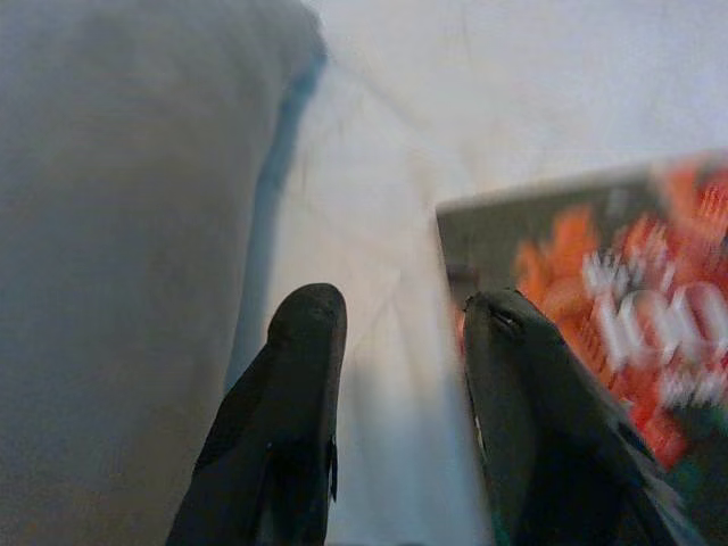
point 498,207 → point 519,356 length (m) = 0.139
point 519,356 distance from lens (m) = 0.072
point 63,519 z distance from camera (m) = 0.103
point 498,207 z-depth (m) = 0.200
